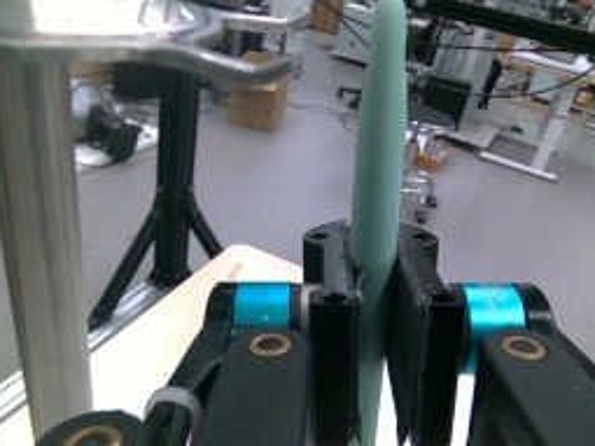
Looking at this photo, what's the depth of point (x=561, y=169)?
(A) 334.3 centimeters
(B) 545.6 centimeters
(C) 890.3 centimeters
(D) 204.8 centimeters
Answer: A
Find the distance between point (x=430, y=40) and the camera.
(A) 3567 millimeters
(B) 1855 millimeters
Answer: A
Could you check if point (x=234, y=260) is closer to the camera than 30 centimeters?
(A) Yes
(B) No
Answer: B
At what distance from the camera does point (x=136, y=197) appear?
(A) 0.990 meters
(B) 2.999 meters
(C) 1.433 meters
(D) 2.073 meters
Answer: D
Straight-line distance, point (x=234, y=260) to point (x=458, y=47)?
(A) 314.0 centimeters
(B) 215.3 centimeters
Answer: A
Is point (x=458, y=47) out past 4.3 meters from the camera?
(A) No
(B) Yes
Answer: A
